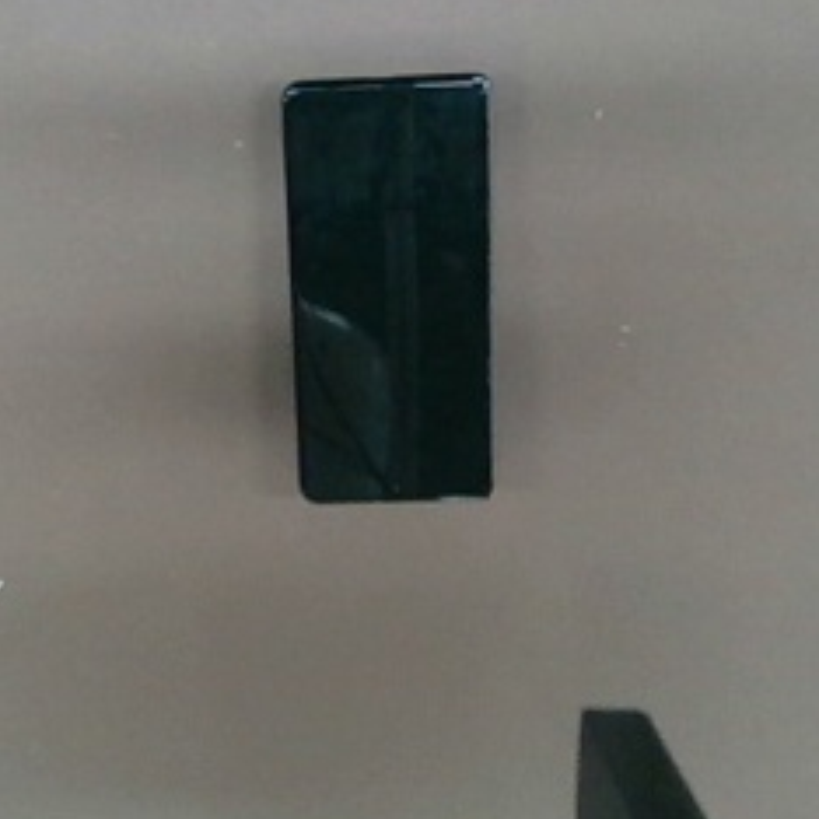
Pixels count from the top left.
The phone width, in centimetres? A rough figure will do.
7 cm
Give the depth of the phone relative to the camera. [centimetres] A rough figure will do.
48 cm
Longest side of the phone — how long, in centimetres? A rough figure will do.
16 cm
